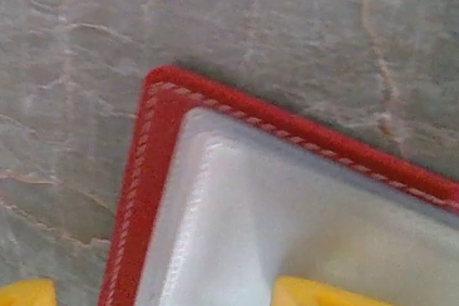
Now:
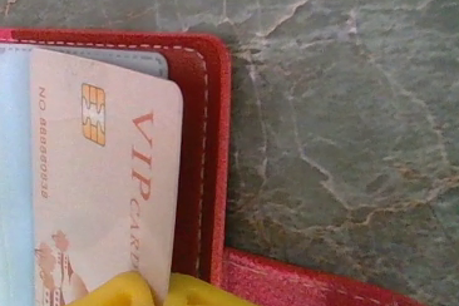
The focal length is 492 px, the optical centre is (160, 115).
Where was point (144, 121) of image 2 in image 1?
out of view
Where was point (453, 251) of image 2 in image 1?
out of view
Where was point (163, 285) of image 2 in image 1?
moved
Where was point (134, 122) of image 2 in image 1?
out of view
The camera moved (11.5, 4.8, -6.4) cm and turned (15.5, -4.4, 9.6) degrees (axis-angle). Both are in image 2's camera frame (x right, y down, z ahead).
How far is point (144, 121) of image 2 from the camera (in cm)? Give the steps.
Match in image 1: out of view, so can't triangulate
Depth ≈ 8.4 cm
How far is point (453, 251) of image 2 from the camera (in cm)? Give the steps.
Match in image 1: out of view, so can't triangulate
Depth ≈ 7.6 cm
